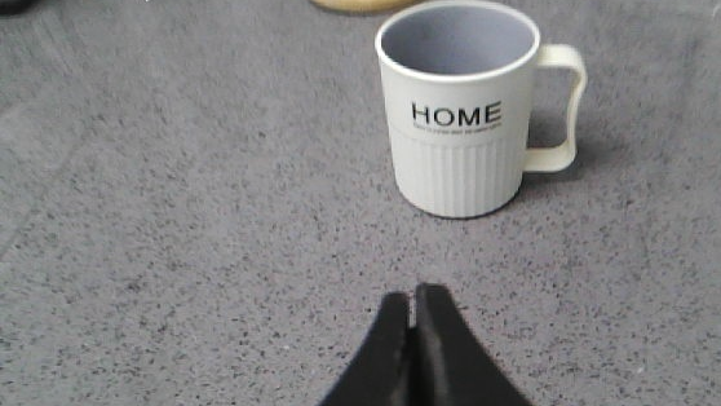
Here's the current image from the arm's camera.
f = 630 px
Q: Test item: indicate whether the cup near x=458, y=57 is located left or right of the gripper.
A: right
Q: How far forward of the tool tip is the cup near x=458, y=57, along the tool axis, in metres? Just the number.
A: 0.268
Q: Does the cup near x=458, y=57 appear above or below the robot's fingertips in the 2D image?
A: above
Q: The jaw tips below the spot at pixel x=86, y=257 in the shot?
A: yes
